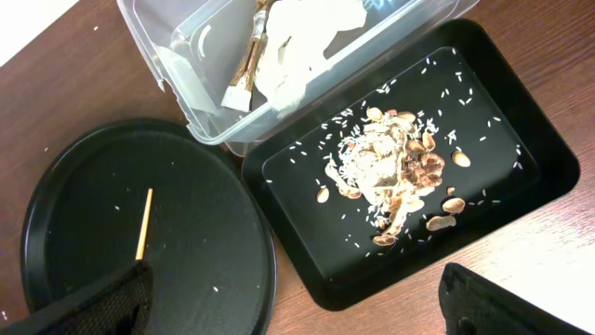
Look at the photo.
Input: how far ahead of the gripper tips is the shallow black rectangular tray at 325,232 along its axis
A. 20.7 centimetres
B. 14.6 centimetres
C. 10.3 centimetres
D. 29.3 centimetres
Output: A
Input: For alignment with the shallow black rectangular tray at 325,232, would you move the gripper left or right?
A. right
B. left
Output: A
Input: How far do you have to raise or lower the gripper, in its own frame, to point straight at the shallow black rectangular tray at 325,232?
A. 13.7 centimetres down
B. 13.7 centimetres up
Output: A
